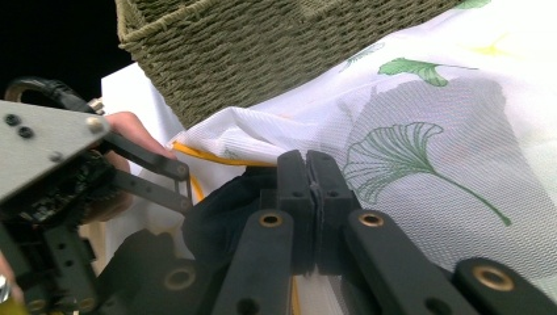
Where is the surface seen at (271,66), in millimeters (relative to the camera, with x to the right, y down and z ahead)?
(-7, -89, 280)

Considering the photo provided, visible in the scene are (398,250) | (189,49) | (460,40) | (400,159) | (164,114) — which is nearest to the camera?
(398,250)

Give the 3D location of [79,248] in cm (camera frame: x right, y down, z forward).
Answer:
(-10.6, 4.9, 15.1)

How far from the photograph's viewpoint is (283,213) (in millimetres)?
74

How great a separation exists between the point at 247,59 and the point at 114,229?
0.203 meters

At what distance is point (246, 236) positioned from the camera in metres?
0.066

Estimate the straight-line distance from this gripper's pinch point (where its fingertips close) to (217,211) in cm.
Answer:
7.2

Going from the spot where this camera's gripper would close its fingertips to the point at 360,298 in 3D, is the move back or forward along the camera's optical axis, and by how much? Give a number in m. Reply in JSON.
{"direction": "back", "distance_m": 0.050}

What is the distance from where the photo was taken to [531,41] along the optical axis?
25.7cm

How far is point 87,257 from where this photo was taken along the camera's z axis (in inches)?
6.01

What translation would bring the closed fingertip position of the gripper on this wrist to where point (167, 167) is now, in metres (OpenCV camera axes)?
(-0.082, 0.000, 0.077)

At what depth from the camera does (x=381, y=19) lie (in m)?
0.297

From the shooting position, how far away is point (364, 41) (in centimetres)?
30.5

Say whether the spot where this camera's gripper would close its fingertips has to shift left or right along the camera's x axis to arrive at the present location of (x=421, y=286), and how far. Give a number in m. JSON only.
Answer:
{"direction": "right", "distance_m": 0.017}

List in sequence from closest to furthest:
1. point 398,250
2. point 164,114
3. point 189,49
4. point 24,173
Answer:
point 398,250
point 24,173
point 189,49
point 164,114

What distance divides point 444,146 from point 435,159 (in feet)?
0.038

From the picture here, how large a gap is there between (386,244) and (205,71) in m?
0.237

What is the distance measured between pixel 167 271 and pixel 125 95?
43.1 cm

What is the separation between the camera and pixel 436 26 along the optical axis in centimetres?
30.8

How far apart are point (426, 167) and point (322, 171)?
4.80 inches

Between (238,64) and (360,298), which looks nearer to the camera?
(360,298)

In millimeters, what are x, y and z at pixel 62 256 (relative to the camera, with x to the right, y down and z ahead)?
(-112, 52, 147)

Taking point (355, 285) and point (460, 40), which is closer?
point (355, 285)

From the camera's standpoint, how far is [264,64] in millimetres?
277

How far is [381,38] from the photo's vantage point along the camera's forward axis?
0.308 meters

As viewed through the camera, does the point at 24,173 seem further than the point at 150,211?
No

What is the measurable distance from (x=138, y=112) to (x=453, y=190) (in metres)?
0.370
